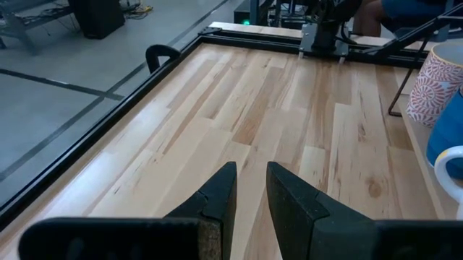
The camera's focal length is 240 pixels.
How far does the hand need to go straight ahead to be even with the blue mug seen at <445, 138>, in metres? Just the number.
0.174
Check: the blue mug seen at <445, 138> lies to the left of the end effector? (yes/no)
no
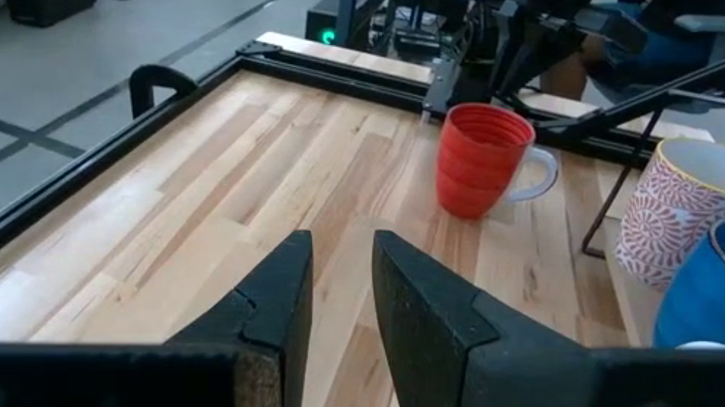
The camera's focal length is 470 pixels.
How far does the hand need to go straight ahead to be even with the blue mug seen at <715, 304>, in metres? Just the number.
0.142
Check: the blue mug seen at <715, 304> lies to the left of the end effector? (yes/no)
no
